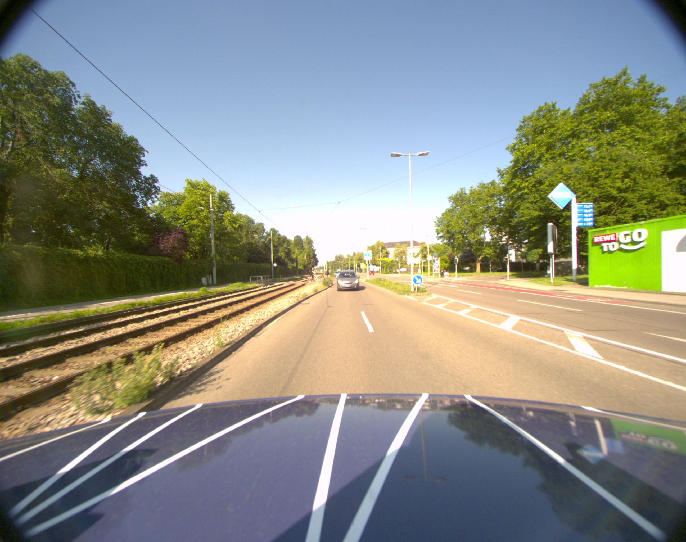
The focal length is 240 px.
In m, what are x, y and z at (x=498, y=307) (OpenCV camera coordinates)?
(6.33, 1.37, 9.88)

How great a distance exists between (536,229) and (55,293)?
38.6 metres

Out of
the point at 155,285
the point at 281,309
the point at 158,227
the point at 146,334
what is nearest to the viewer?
the point at 146,334

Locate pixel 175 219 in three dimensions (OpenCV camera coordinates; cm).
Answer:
(-2533, -810, 3606)

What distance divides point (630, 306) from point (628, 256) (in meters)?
6.02

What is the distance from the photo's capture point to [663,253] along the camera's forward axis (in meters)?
12.3

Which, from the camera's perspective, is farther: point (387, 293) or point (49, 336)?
point (387, 293)

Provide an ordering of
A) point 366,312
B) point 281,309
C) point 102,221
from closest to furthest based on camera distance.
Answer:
point 366,312 < point 281,309 < point 102,221

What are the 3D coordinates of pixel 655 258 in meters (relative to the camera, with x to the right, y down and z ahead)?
(16.25, -0.80, 12.58)

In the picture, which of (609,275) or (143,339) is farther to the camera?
(609,275)

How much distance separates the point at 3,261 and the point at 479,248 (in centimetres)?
6355

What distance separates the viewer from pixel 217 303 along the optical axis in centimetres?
1363

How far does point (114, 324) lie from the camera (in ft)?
29.0

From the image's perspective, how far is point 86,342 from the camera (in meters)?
6.44

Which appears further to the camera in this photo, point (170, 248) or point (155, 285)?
point (170, 248)

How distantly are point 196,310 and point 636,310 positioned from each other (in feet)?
60.5

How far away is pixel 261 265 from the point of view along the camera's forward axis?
45.7 m

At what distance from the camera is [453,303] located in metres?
11.2

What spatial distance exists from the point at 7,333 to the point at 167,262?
1482 centimetres

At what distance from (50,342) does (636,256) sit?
25.5m

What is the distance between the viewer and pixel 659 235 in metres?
12.4

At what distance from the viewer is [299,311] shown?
33.3 ft

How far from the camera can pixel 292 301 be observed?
1329cm
